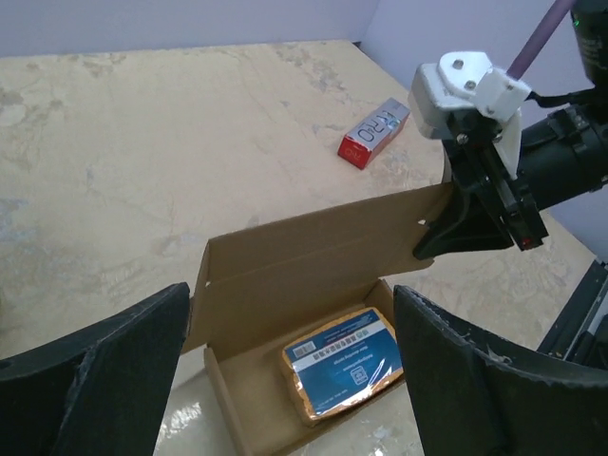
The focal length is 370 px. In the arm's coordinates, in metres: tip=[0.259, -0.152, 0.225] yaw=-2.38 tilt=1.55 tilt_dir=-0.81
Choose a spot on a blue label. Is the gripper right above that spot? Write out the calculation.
Blue label: pixel (340, 361)
Going straight down, the gripper lands at: (225, 410)
Offset right in the picture: about 0.094 m
Offset up in the picture: about 0.046 m
Picture right, in the arm's axes = (cos(yaw), sin(yaw)) = (cos(-2.38), sin(-2.38)) = (-0.724, -0.690)
Picture up, in the arm's axes = (-sin(yaw), cos(yaw)) = (0.690, -0.724)
Move = offset right * picture right + offset up * picture up = 0.094 * (-0.724, -0.690) + 0.046 * (0.690, -0.724) = (-0.036, -0.098) m
New position = tip + move = (0.259, -0.152) + (-0.036, -0.098) = (0.223, -0.250) m
Length of the move = sqrt((-0.036)^2 + (-0.098)^2) = 0.104 m
Lined up (within 0.02 m)? 0.104 >= 0.02, so no
